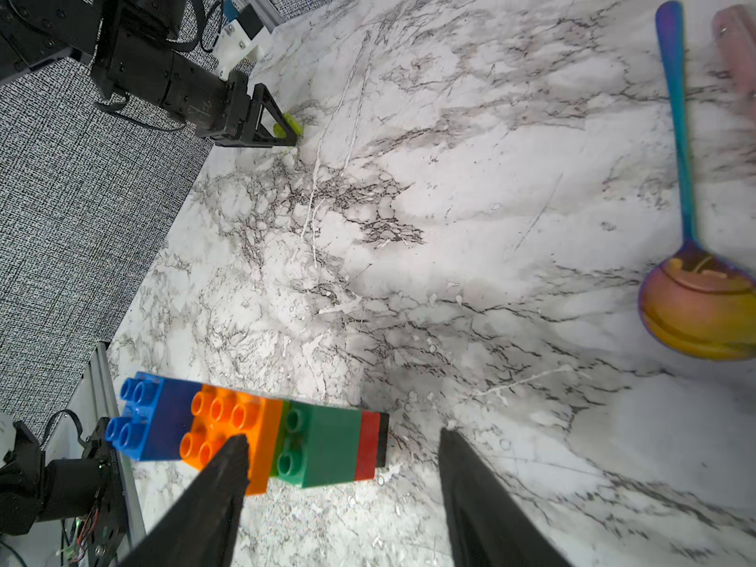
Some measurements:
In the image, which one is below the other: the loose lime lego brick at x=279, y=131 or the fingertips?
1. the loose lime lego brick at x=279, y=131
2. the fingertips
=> 2
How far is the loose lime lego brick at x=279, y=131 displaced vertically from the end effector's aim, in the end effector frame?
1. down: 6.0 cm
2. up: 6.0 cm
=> 2
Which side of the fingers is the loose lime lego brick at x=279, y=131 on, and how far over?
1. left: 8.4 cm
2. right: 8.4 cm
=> 1
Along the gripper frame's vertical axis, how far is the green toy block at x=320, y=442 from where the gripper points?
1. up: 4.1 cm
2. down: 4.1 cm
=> 2
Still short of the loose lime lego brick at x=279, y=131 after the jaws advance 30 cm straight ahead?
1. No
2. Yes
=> 2
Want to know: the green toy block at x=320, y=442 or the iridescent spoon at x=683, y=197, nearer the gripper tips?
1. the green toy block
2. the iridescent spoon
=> 1
